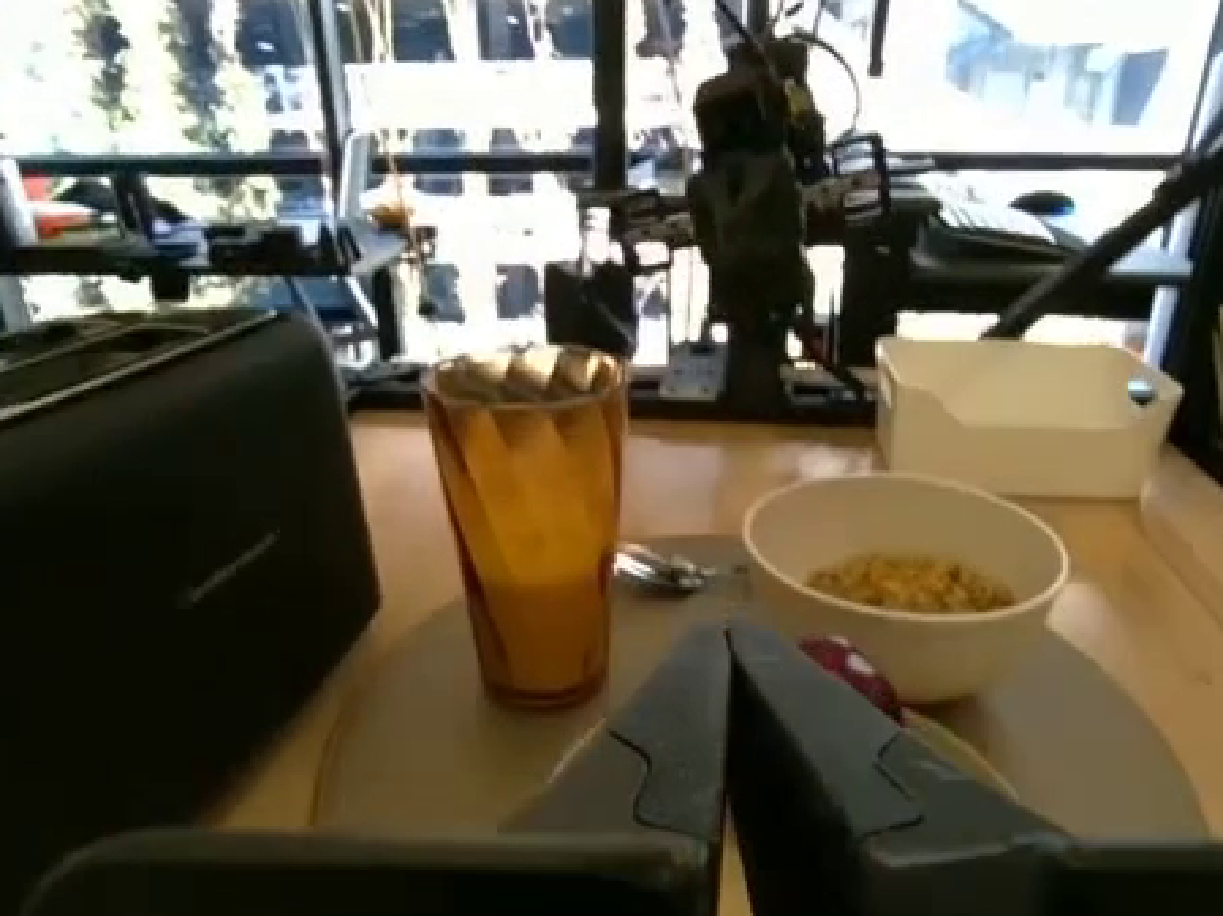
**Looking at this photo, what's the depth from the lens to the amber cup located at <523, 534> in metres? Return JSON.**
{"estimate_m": 0.376}

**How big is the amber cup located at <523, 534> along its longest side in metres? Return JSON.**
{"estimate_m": 0.166}

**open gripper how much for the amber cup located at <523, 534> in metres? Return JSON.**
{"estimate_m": 0.071}

